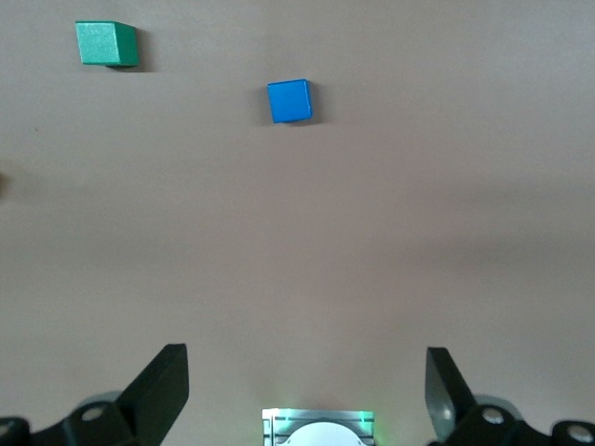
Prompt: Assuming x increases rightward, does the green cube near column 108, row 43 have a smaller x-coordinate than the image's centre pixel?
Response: Yes.

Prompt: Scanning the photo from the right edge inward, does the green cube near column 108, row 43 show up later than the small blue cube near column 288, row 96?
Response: Yes.

